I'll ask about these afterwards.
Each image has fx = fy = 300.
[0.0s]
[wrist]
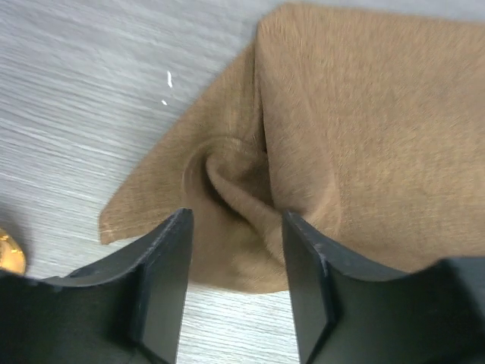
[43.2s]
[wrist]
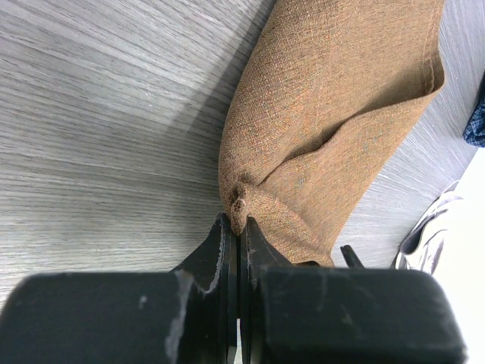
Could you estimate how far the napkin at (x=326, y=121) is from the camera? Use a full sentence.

The photo places the napkin at (x=326, y=121) at a depth of 8.6 inches.

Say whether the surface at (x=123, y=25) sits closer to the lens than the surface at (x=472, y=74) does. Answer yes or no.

Yes.

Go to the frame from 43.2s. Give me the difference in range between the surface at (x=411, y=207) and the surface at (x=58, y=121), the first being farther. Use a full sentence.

The camera's distance to the surface at (x=411, y=207) is greater than its distance to the surface at (x=58, y=121) by 15.6 inches.

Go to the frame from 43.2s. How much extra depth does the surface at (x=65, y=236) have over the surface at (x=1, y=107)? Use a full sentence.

The range offset of the surface at (x=65, y=236) beyond the surface at (x=1, y=107) is 1.3 inches.

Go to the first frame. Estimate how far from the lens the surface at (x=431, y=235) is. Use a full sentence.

The distance between the lens and the surface at (x=431, y=235) is 9.7 inches.

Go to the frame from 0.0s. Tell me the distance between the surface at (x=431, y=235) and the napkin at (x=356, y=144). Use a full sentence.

The vector from the surface at (x=431, y=235) to the napkin at (x=356, y=144) has a length of 4.0 inches.

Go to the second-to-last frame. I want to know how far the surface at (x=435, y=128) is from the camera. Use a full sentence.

Measured from the camera, the surface at (x=435, y=128) is 9.7 inches away.

